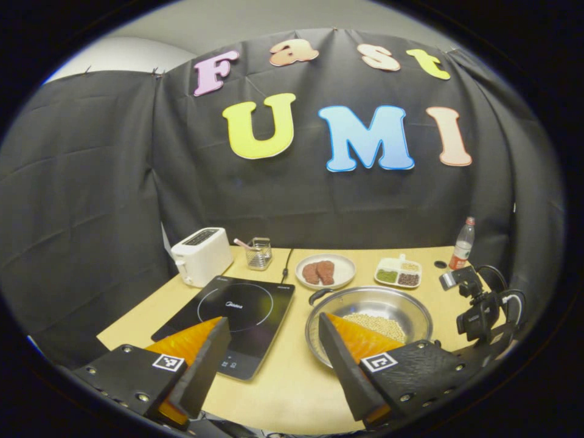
- Camera distance of the point at (399,236), in centimeters? A rough figure will do. Leave out the unit.
= 85
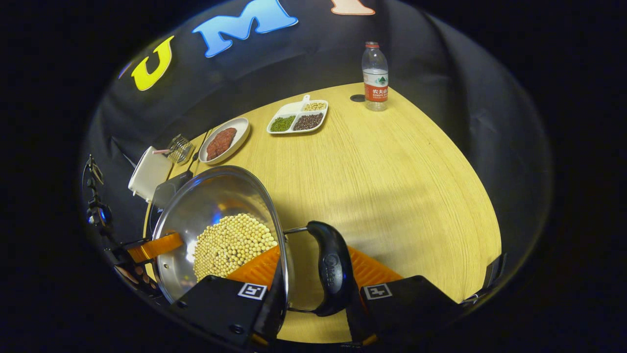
- Camera distance of the point at (397,138), in centimeters? A rough figure will do. Leave out the unit.
= 29
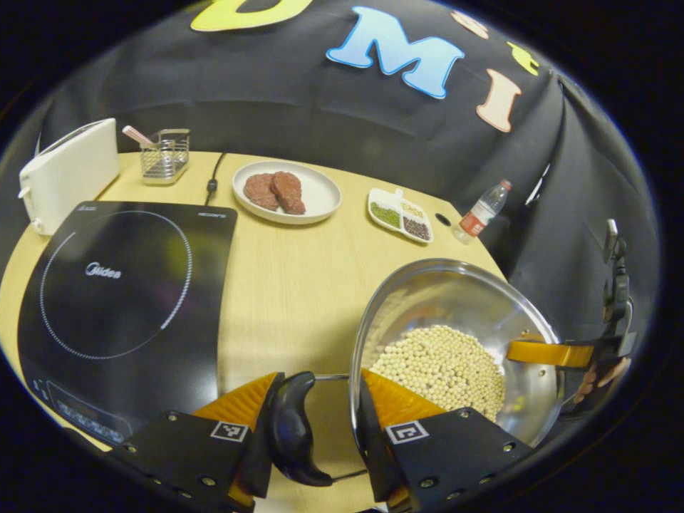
- Camera distance of the plate at (286,192), in centimeters? A rough figure will do. Leave out the unit.
= 42
